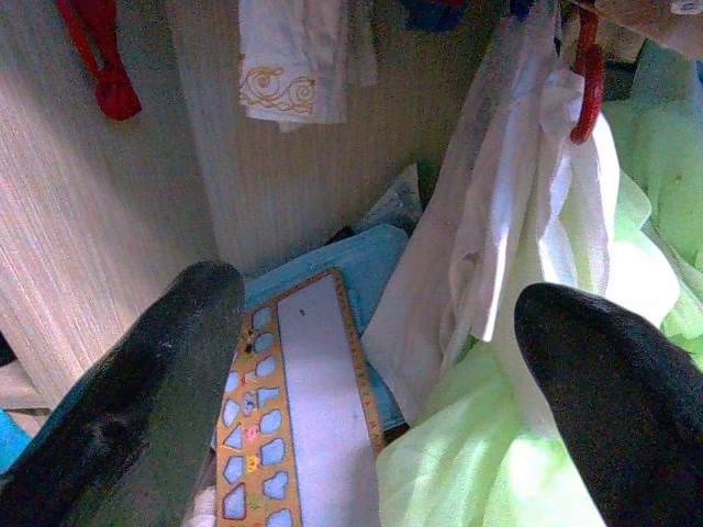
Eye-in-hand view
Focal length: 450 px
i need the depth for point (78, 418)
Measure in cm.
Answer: Depth: 5.7cm.
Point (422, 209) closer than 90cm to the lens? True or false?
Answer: True
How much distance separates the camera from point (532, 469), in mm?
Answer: 276mm or so.
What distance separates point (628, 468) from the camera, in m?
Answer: 0.067m from the camera.
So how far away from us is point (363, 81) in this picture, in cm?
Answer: 50.1cm.
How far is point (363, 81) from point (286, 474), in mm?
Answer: 435mm or so.
